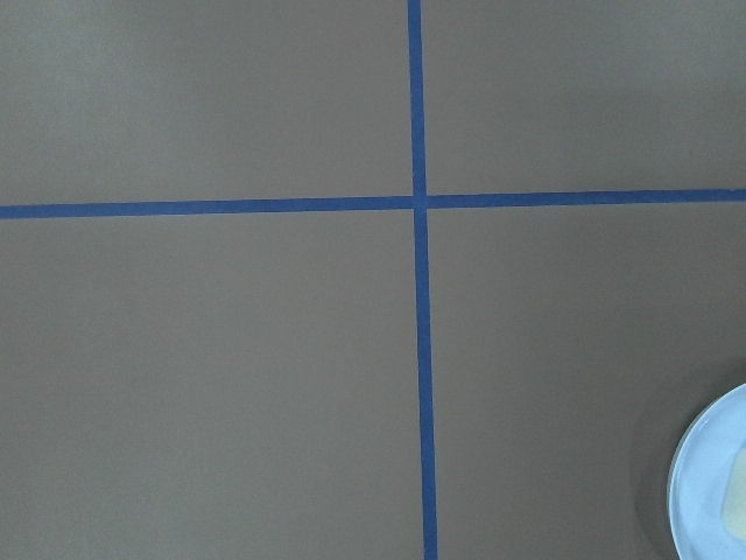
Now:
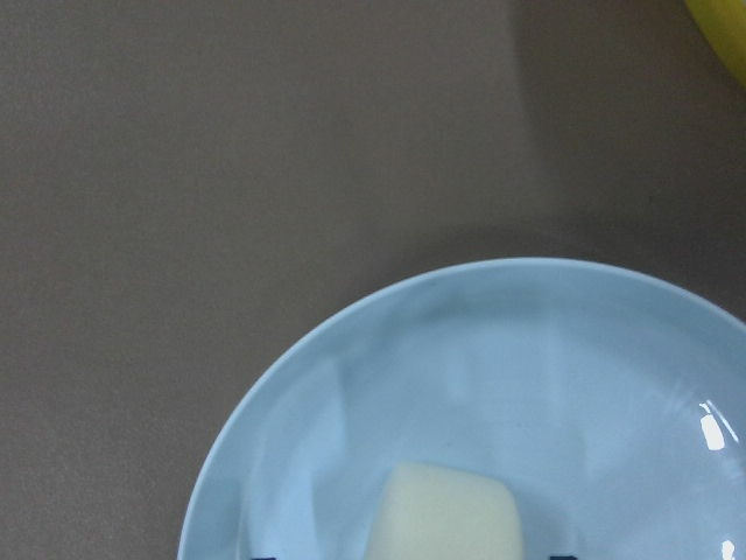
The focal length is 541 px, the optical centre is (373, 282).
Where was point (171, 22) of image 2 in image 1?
[528, 290]
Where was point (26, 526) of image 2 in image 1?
[462, 529]
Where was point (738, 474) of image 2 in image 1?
out of view
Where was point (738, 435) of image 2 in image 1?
out of view
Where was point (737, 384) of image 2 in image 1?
out of view
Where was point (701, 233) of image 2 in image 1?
out of view
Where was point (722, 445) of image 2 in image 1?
out of view
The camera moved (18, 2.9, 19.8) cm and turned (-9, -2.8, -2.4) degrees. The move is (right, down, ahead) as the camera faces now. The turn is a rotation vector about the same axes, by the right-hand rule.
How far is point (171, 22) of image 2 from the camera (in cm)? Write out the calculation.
Match in image 1: (528, 290)
Lens distortion: small
Without the rotation = (528, 290) rotated by (9, 2.8, 2.4) degrees = (560, 211)
Parallax in x = 560 - 171 = 389 px
Pixels from centre = 560 - 373 = 187 px
Depth = (focal length * move right - pixels from centre * move ahead) / parallax = (541 * 18 - 187 * 19.8) / 389 = (9738 - 3702.6) / 389 = 6035.4 / 389 = 15.5 cm
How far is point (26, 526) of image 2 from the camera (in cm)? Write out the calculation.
Match in image 1: (462, 529)
Lens distortion: small
Without the rotation = (462, 529) rotated by (9, 2.8, 2.4) degrees = (475, 438)
Parallax in x = 475 - 26 = 449 px
Pixels from centre = 475 - 373 = 102 px
Depth = (focal length * move right - pixels from centre * move ahead) / parallax = (541 * 18 - 102 * 19.8) / 449 = (9738 - 2019.6) / 449 = 7718.4 / 449 = 17.2 cm
